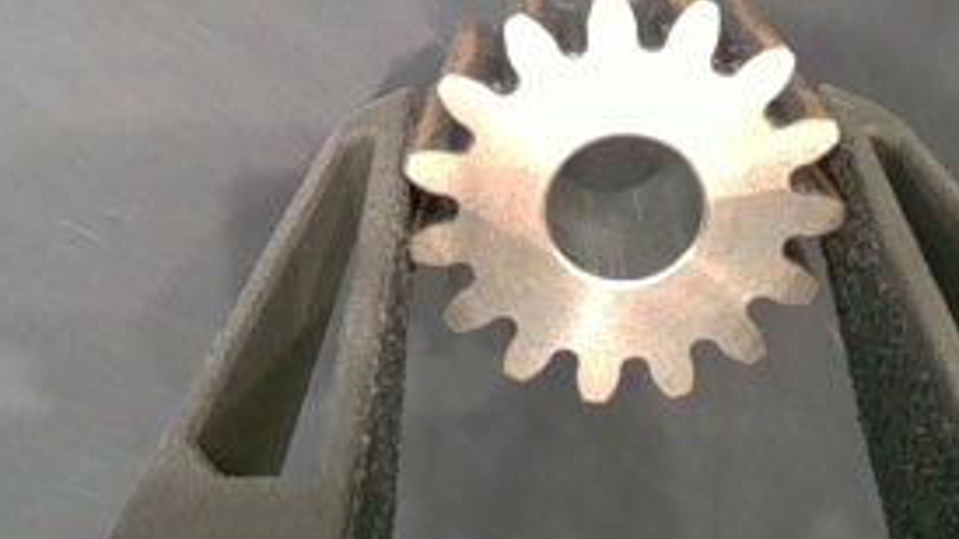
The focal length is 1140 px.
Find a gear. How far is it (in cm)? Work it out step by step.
Location: (743, 124)
Opposite edges: (459, 42), (751, 299)
Size in the image = sqrt((751 - 459)^2 + (299 - 42)^2) = 389 px
Physical size ≈ 3.7 cm
Depth = focal length * physical size / size in the image = 1140 * 3.7 / 389 = 10.8 cm
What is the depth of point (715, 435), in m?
0.178
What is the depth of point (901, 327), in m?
0.091
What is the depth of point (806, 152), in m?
0.102
